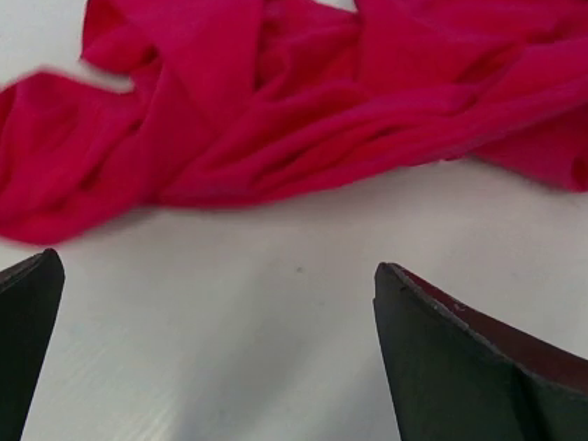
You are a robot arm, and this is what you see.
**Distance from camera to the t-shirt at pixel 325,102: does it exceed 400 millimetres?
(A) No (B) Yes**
A

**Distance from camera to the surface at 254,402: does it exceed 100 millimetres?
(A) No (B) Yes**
B

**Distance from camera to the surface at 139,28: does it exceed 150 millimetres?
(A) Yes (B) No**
A

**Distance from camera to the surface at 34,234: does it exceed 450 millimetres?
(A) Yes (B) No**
B

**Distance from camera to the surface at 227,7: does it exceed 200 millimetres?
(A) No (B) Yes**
B

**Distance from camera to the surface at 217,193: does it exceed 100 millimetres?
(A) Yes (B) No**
A

